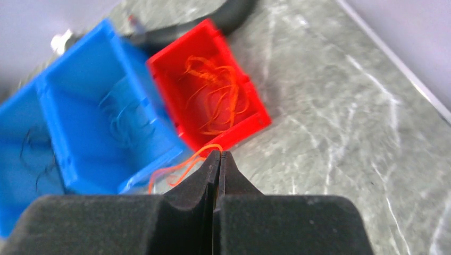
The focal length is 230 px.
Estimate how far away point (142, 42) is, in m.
0.419
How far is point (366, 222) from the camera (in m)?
0.303
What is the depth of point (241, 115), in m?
0.377
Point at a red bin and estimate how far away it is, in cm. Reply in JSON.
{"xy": [216, 111], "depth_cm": 39.1}
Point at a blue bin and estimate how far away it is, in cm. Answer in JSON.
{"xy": [116, 141], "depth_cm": 43.0}
